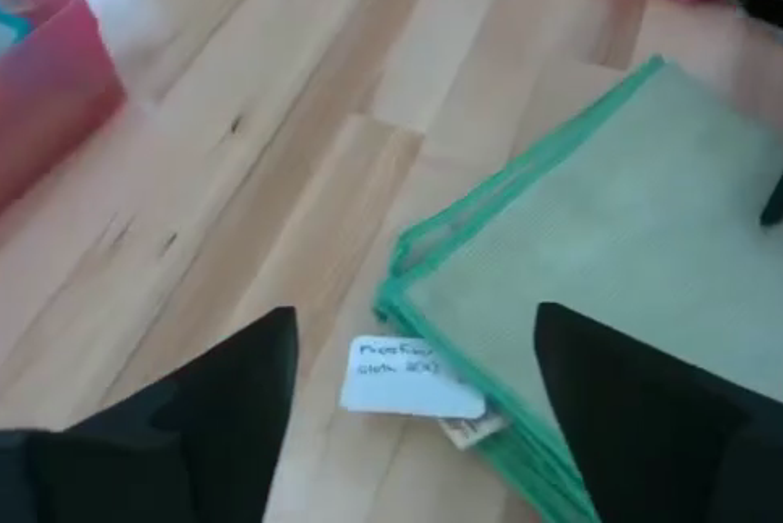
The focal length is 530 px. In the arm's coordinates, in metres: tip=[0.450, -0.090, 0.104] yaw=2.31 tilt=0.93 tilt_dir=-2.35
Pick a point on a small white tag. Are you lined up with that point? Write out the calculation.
Small white tag: at (402, 382)
Going straight down, the gripper lands at: (409, 440)
Offset right in the image ≈ -0.003 m
Offset up in the image ≈ 0.016 m
Image right, in the arm's axes = (cos(yaw), sin(yaw)) = (cos(2.31), sin(2.31)) = (-0.674, 0.739)
Image up, in the arm's axes = (-sin(yaw), cos(yaw)) = (-0.739, -0.674)
Move = offset right × image right + offset up × image up = -0.003 × (-0.674, 0.739) + 0.016 × (-0.739, -0.674) = (-0.010, -0.013) m
Target = tip + move = (0.450, -0.090) + (-0.010, -0.013) = (0.440, -0.103) m
Length of the move = √((-0.010)² + (-0.013)²) = 0.016 m
Lined up (within 0.02 m)? 0.016 < 0.02, so yes
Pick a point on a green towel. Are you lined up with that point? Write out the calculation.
Green towel: at (610, 225)
Going straight down, the gripper lands at: (409, 440)
Offset right in the image ≈ 0.094 m
Offset up in the image ≈ 0.089 m
Image right, in the arm's axes = (cos(yaw), sin(yaw)) = (cos(2.31), sin(2.31)) = (-0.674, 0.739)
Image up, in the arm's axes = (-sin(yaw), cos(yaw)) = (-0.739, -0.674)
Move = offset right × image right + offset up × image up = 0.094 × (-0.674, 0.739) + 0.089 × (-0.739, -0.674) = (-0.129, 0.009) m
Target = tip + move = (0.450, -0.090) + (-0.129, 0.009) = (0.321, -0.081) m
Length of the move = √((-0.129)² + 0.009²) = 0.129 m
Lined up (within 0.02 m)? 0.129 ≥ 0.02, so no
